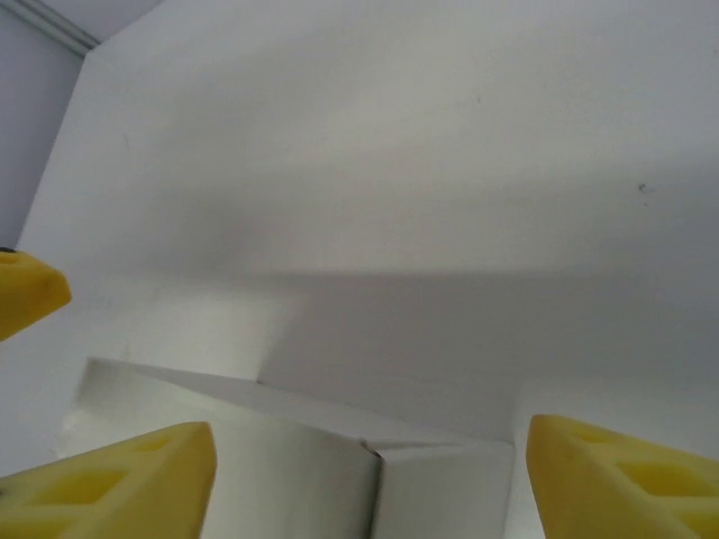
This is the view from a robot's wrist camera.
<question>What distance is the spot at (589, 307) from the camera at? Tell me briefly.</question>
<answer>About 17.0 cm from the camera.</answer>
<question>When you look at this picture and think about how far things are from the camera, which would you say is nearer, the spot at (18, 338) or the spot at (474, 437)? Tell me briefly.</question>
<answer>Should be the spot at (474, 437).</answer>
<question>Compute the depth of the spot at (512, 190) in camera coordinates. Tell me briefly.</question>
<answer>Around 20.3 cm.</answer>
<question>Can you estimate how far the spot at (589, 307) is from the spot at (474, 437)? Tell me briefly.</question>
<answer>~7.0 cm</answer>
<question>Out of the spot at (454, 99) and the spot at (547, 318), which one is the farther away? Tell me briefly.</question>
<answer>Looks like the spot at (454, 99).</answer>
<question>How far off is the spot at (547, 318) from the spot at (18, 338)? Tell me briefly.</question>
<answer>Looks like 55.7 cm.</answer>
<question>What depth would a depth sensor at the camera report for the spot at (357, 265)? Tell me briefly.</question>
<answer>The depth is 24.2 cm.</answer>
